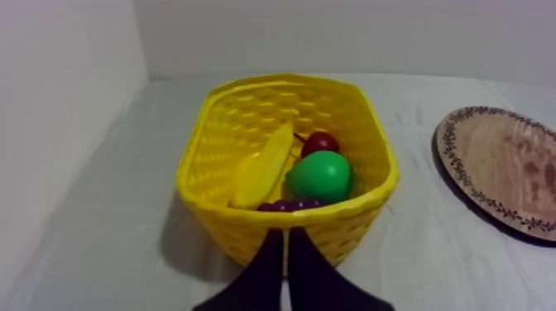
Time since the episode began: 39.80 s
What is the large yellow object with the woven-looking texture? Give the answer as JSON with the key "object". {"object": "basket"}
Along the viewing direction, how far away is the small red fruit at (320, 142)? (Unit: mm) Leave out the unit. 395
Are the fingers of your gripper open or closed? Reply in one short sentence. My gripper looks closed, with its fingertips together.
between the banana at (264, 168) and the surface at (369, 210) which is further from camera banana at (264, 168)
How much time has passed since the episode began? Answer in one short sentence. 39.80 s have passed since the episode began.
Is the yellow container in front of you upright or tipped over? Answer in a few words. Upright
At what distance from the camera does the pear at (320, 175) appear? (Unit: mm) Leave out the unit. 332
